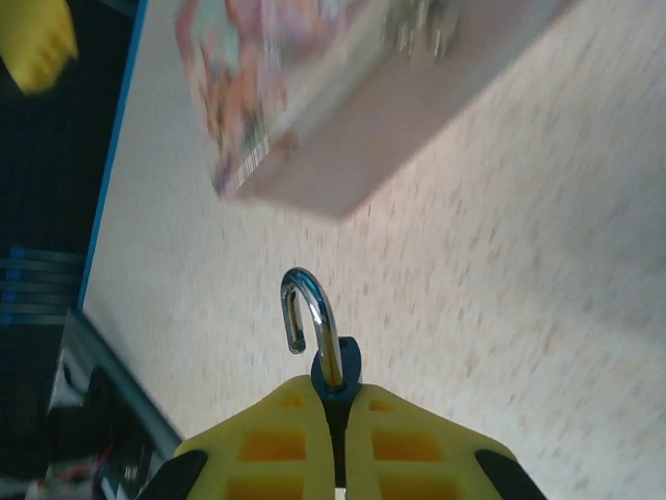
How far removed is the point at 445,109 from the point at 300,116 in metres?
0.081

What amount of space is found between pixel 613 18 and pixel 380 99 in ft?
0.336

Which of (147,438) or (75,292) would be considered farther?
(75,292)

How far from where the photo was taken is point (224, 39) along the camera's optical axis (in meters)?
0.232

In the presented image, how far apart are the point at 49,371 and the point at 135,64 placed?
1.781ft

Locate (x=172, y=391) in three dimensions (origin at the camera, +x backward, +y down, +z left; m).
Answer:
(-0.401, 0.135, 0.161)

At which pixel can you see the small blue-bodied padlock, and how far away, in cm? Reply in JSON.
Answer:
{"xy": [326, 335], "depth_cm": 8.5}

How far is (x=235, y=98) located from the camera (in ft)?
0.701

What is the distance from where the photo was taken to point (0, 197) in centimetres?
61.9

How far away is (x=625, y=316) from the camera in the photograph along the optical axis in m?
0.154

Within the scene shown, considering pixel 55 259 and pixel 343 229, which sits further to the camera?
pixel 55 259

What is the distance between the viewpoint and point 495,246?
0.192m

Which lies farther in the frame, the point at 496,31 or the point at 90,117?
the point at 90,117

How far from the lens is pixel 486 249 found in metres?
0.195

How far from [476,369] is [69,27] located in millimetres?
307

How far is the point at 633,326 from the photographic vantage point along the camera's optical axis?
0.498 feet

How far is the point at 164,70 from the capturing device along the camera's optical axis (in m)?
0.531

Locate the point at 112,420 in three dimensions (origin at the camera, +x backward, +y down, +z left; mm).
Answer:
(-460, 189, 253)
